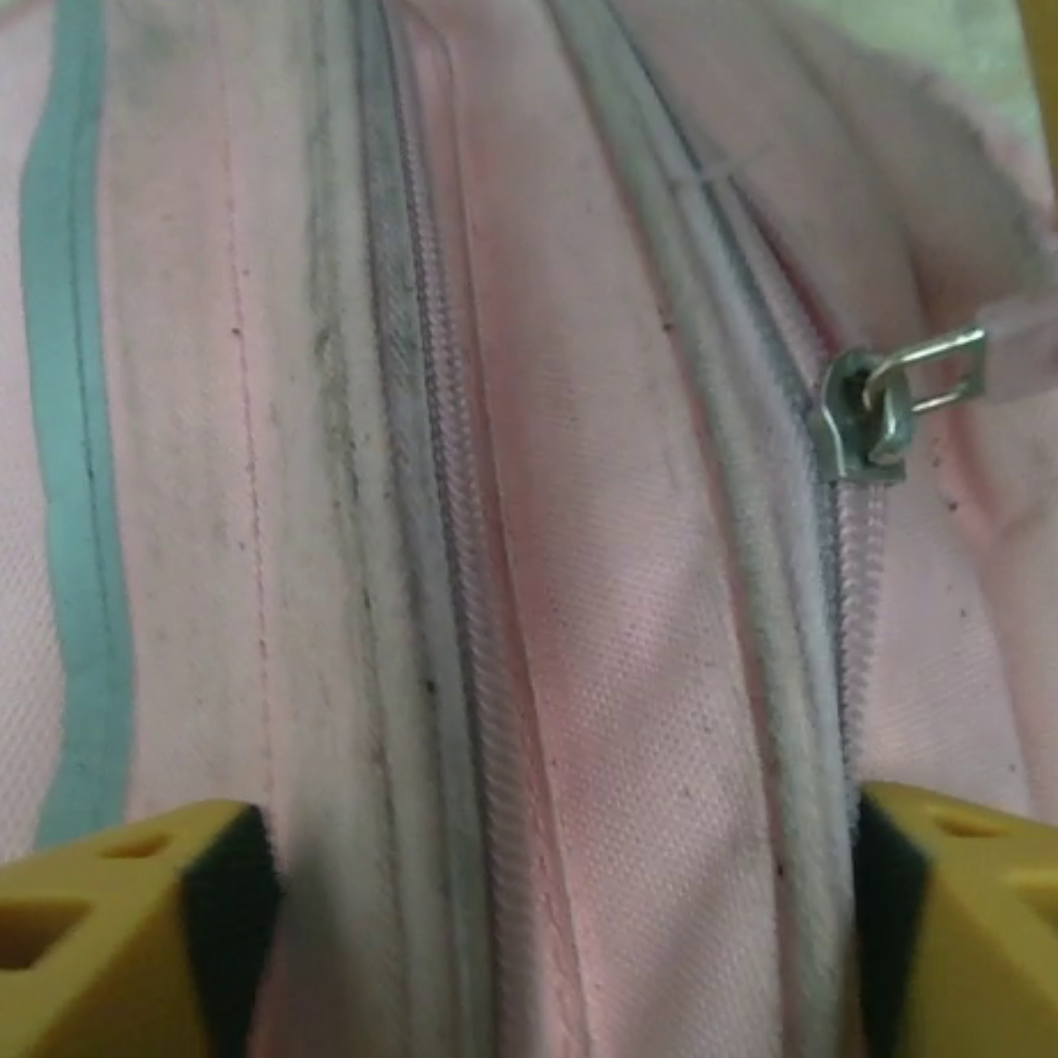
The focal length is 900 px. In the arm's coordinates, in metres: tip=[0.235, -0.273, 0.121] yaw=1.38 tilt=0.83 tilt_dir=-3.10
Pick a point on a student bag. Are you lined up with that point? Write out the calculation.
Student bag: at (590, 646)
Where the gripper would land if lowered vertically: (542, 828)
Error right in the picture ≈ 0.008 m
Error up in the picture ≈ 0.018 m
Picture right, in the arm's axes = (cos(yaw), sin(yaw)) = (cos(1.38), sin(1.38)) = (0.190, 0.982)
Picture up, in the arm's axes = (-sin(yaw), cos(yaw)) = (-0.982, 0.190)
Move = error right * picture right + error up * picture up = 0.008 * (0.190, 0.982) + 0.018 * (-0.982, 0.190) = (-0.016, 0.011) m
New position = tip + move = (0.235, -0.273) + (-0.016, 0.011) = (0.219, -0.262) m
Length of the move = sqrt((-0.016)^2 + 0.011^2) = 0.019 m
Lined up (within 0.02 m)? 0.019 < 0.02, so yes
